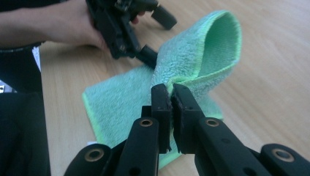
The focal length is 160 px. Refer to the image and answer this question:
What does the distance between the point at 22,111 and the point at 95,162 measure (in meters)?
0.28

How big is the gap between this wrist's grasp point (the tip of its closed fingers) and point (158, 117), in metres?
0.04

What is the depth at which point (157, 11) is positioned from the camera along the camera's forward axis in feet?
0.85

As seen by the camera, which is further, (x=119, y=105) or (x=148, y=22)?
(x=148, y=22)

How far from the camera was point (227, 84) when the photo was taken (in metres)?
0.20

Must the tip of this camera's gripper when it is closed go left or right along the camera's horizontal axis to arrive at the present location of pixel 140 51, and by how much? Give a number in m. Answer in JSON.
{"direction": "left", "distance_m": 0.027}

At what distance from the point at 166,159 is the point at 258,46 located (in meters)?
0.21

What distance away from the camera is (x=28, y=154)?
0.21 metres

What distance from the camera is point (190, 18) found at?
11.58 inches

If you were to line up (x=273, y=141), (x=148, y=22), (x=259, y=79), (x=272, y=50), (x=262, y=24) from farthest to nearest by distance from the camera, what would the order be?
(x=148, y=22) → (x=262, y=24) → (x=272, y=50) → (x=259, y=79) → (x=273, y=141)

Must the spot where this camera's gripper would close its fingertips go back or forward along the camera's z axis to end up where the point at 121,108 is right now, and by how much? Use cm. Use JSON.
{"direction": "forward", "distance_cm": 8.7}

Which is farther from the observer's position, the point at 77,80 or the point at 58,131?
the point at 77,80

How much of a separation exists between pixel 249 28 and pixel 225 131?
0.26 m

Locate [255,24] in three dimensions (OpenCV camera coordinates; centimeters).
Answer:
(16.6, -10.4, 26.0)

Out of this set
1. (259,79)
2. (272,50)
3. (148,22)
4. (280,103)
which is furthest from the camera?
(148,22)

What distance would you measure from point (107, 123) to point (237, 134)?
0.15 meters

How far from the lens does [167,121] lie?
7.8 cm

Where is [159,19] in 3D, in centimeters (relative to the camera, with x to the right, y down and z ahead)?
(0.8, -11.5, 26.8)

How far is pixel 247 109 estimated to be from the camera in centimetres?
18.1

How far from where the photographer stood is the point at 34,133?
0.23 m

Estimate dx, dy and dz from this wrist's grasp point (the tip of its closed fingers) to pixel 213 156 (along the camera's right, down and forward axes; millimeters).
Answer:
(12, 18, -57)

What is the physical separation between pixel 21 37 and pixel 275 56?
0.37 meters

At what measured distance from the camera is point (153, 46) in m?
0.27

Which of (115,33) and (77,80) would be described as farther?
(77,80)

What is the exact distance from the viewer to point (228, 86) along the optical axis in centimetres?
20.2

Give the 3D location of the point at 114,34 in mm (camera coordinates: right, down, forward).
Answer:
(-48, -64, 190)

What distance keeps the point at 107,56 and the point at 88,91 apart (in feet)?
0.26
